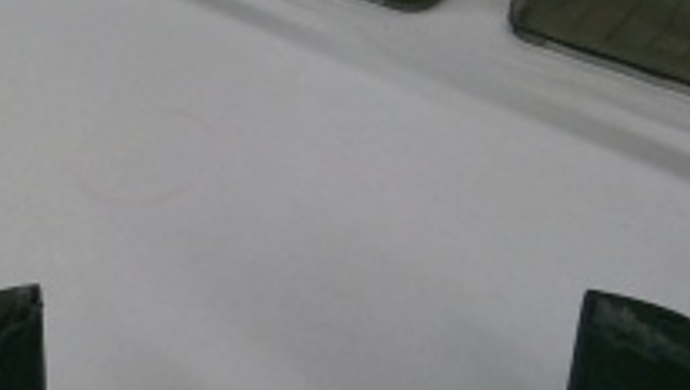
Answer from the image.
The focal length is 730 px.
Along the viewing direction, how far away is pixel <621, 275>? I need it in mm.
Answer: about 165 mm
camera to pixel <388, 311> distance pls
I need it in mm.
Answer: about 159 mm
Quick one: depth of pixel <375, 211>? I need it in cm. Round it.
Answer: about 18 cm
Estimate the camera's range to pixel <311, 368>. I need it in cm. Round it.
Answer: about 15 cm
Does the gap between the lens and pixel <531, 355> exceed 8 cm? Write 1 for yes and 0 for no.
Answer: 1
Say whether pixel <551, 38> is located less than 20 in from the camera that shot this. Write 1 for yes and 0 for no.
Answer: 1
